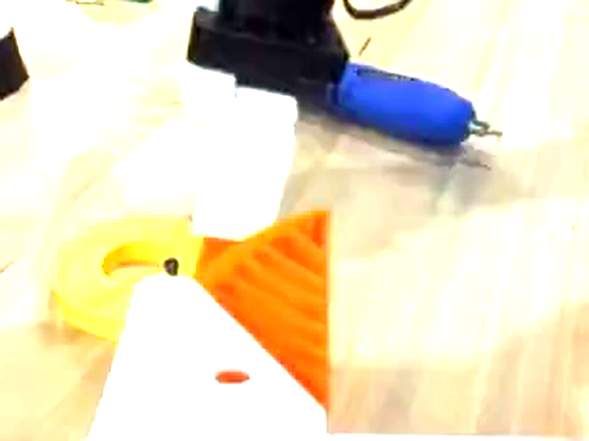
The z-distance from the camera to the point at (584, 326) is 39 cm.
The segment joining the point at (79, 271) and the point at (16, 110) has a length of 24 cm.
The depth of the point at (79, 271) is 40 cm.
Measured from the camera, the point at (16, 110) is 58 cm away.
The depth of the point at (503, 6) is 77 cm.
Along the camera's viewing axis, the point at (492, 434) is 34 cm out.
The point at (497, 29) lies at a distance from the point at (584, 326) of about 42 cm.
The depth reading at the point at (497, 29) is 72 cm.
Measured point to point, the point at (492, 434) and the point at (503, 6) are 57 cm apart.
